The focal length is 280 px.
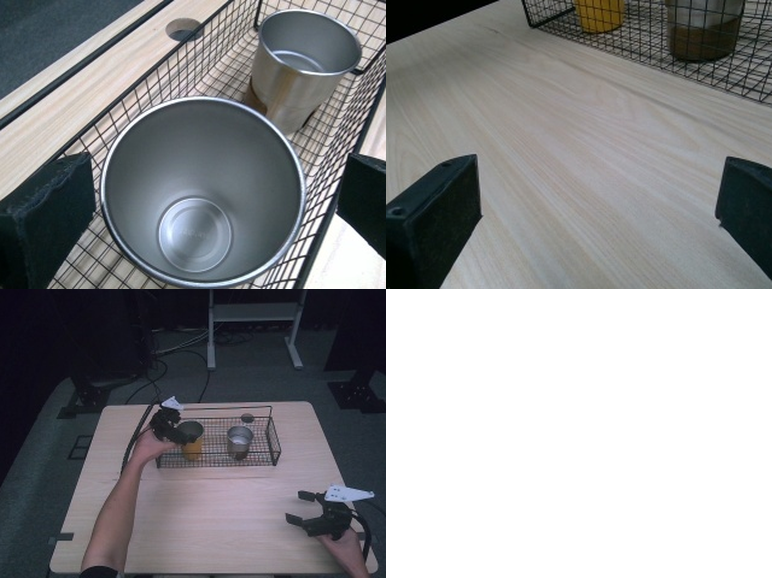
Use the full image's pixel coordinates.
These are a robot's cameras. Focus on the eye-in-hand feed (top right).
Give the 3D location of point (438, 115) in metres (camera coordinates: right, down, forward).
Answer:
(-0.151, -0.032, 0.292)

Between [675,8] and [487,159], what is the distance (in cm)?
20.8

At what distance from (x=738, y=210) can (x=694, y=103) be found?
0.156m

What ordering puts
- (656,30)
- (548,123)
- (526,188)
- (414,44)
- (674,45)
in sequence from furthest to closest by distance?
1. (414,44)
2. (656,30)
3. (674,45)
4. (548,123)
5. (526,188)

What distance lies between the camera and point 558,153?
21.5cm

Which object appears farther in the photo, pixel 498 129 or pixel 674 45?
pixel 674 45

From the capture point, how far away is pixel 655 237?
0.499 feet

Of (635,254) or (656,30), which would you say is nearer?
(635,254)

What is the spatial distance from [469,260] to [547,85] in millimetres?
190

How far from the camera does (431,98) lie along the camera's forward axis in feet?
1.064

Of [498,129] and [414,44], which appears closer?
[498,129]

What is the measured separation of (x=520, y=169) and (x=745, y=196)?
156 mm

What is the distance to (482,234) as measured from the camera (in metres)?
0.173

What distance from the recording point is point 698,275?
0.134 metres

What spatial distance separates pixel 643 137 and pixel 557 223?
0.092 metres

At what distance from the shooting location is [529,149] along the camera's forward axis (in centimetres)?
22.4

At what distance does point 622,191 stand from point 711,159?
2.47 inches

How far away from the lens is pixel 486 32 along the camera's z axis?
0.466m

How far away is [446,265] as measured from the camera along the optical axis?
0.070 meters

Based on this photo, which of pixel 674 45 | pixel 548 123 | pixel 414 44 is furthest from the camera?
pixel 414 44

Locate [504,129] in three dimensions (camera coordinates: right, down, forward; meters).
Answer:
(-0.068, -0.014, 0.251)

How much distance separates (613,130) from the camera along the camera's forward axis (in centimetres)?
22.3

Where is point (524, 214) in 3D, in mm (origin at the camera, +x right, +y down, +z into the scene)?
(-36, 46, 178)
